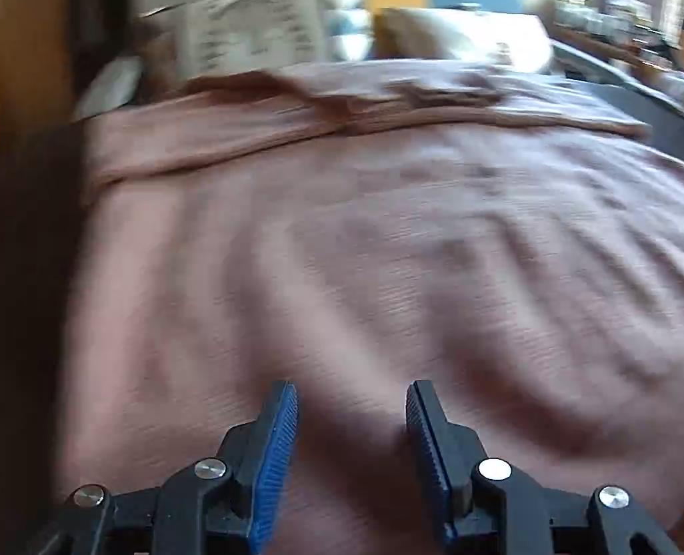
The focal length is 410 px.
how far away is the surface at (641, 162) from the camera in this shot
(in mm)
Roughly 290mm.
What distance is there between the surface at (329, 93) and the surface at (454, 157) (mm)?
Roughly 115mm.
Distance, the surface at (457, 145) to the surface at (128, 510) (mm)?
Roughly 287mm.
Which is nearest the camera out of the surface at (128, 510) and the surface at (454, 157)?
The surface at (128, 510).
Where along the depth axis is the surface at (559, 153), counting from the camera (mm)?
Roughly 287mm.
Relative to the camera, is the surface at (457, 145) nearer than the surface at (412, 355)? Reply YES or NO.
NO.
how far between the surface at (412, 355) and the surface at (641, 162)
(in mm)
Roughly 314mm.
